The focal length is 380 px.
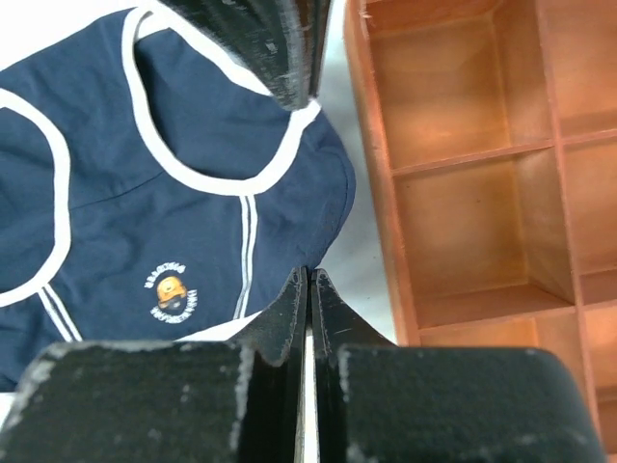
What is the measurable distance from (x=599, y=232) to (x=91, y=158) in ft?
1.056

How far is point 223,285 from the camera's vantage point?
0.244 m

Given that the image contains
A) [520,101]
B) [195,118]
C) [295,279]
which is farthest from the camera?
[195,118]

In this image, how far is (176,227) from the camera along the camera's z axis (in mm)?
244

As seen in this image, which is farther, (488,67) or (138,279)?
(138,279)

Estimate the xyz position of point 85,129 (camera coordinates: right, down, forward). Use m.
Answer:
(-0.146, -0.067, 0.239)

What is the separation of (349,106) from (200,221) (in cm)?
11.9

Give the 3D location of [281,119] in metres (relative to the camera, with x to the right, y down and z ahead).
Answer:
(-0.019, -0.070, 0.230)

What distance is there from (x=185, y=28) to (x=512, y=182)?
0.220 metres

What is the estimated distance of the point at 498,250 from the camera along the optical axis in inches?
9.23

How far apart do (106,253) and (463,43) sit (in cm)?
26.1

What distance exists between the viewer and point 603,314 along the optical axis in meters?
0.236

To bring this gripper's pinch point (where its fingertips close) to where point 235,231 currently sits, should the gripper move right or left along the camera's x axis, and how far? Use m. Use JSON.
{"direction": "left", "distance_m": 0.048}

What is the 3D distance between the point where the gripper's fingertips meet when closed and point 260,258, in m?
0.088

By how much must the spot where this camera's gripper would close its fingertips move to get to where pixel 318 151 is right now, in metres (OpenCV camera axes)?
(0.004, -0.053, 0.018)

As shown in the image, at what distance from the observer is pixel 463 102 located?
22.7 cm

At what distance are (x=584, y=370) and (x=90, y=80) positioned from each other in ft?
1.098

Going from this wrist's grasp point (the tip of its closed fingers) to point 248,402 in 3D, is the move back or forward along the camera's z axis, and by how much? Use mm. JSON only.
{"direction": "back", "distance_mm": 115}

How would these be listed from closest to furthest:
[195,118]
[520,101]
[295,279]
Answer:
[295,279], [520,101], [195,118]

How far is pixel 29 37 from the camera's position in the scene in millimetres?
238

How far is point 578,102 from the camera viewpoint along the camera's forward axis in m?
0.223

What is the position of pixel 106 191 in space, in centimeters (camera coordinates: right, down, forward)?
(-13.4, -2.8, 24.2)

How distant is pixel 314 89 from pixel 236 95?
0.322 ft

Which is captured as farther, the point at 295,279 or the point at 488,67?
the point at 488,67

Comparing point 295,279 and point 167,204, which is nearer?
point 295,279

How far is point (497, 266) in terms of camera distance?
23.5cm

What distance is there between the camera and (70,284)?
0.831 ft
